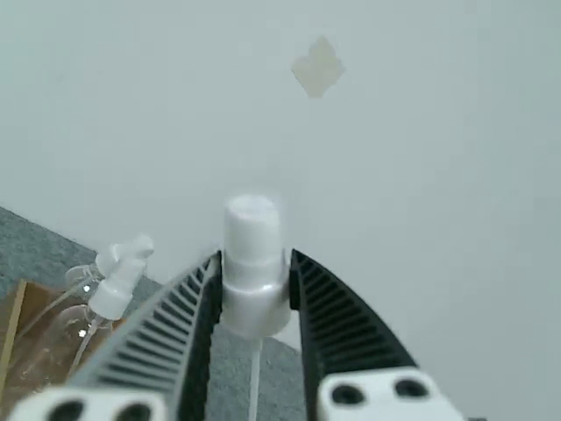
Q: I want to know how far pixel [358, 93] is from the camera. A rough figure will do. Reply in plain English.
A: Pixel [358, 93] appears at a camera distance of 45 centimetres.
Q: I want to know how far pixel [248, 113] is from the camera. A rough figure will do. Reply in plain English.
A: Pixel [248, 113] appears at a camera distance of 44 centimetres.
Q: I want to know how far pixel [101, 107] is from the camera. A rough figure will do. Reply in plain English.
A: Pixel [101, 107] appears at a camera distance of 40 centimetres.
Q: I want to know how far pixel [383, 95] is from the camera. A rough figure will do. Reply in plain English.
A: Pixel [383, 95] appears at a camera distance of 45 centimetres.
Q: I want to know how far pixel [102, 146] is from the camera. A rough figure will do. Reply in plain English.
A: Pixel [102, 146] appears at a camera distance of 43 centimetres.
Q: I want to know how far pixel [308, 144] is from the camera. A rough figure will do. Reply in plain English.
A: Pixel [308, 144] appears at a camera distance of 48 centimetres.
